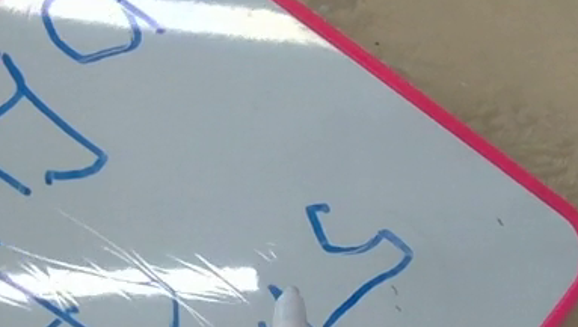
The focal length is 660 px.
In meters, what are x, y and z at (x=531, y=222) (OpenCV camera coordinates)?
(0.098, 0.024, 0.262)

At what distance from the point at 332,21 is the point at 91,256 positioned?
233mm

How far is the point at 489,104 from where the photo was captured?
359 millimetres

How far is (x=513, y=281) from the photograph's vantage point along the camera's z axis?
0.259 m

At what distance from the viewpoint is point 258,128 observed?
0.276m

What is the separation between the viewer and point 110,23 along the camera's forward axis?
28.4 centimetres

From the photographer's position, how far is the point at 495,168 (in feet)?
0.869

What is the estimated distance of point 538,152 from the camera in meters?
0.336

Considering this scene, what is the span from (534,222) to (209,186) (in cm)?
13.4

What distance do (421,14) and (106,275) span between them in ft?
0.805

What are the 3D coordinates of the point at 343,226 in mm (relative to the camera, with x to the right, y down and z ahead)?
(22, 26, 269)

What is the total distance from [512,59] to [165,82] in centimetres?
19.5

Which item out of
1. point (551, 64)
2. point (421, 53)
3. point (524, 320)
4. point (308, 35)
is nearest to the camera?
point (524, 320)

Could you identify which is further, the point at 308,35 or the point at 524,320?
the point at 308,35

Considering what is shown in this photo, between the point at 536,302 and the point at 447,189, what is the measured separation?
2.28 inches

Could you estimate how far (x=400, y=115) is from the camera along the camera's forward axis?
0.272 metres

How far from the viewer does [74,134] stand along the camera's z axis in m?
0.279

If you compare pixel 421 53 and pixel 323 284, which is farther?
pixel 421 53

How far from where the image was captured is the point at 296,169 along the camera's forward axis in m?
0.273

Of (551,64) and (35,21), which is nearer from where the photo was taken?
(35,21)

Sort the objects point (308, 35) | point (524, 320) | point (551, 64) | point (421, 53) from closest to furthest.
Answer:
point (524, 320), point (308, 35), point (551, 64), point (421, 53)

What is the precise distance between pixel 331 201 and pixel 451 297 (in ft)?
0.207

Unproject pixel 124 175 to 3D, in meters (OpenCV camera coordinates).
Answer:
(-0.069, 0.006, 0.277)
